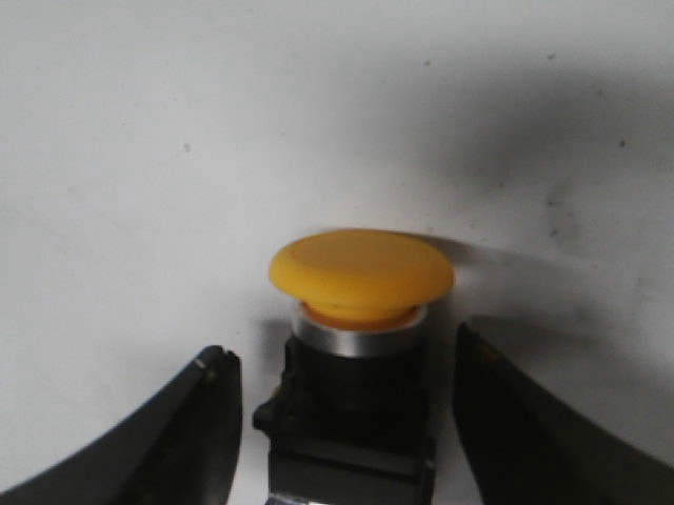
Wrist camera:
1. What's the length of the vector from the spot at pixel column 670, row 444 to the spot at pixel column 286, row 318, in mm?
96 millimetres
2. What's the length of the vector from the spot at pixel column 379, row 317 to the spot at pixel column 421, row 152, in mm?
42 millimetres
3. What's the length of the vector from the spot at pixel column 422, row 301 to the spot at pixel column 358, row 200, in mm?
36 millimetres
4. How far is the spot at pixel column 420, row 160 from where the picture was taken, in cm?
12.1 centimetres
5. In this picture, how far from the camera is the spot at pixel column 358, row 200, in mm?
127 millimetres
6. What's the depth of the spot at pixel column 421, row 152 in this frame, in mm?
121 millimetres
